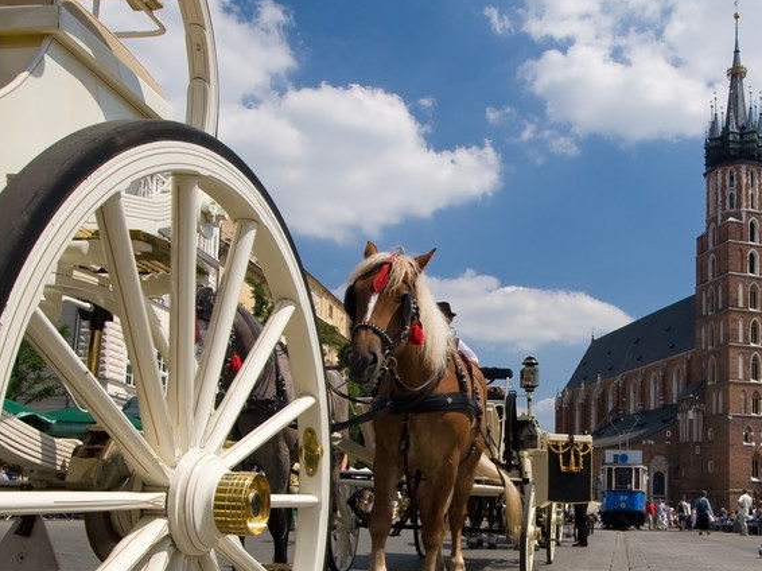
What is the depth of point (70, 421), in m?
4.246
